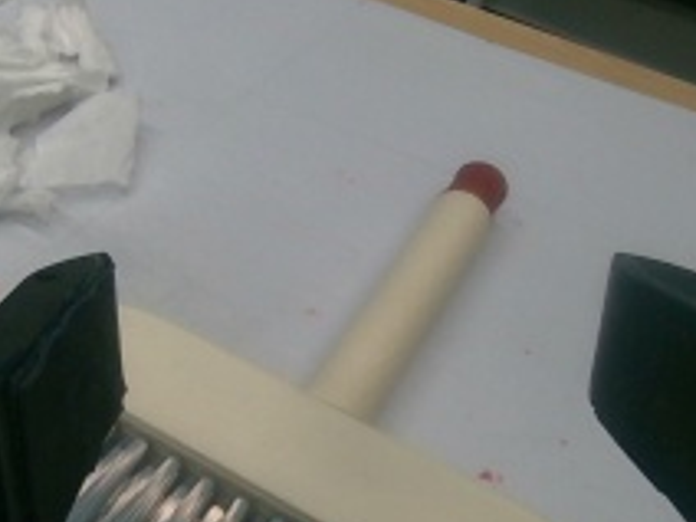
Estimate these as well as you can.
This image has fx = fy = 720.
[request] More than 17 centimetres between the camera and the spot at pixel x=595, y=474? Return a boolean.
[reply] true
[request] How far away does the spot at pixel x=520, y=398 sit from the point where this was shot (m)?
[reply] 0.229 metres or so.
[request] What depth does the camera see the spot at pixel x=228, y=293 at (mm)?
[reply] The camera is 235 millimetres from the spot at pixel x=228, y=293.
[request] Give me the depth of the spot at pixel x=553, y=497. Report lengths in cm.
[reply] The spot at pixel x=553, y=497 sits about 20.4 centimetres away.
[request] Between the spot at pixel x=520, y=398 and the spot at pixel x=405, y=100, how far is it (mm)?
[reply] About 182 millimetres, straight-line.
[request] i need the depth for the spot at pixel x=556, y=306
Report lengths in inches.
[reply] About 10.5 inches from the camera.
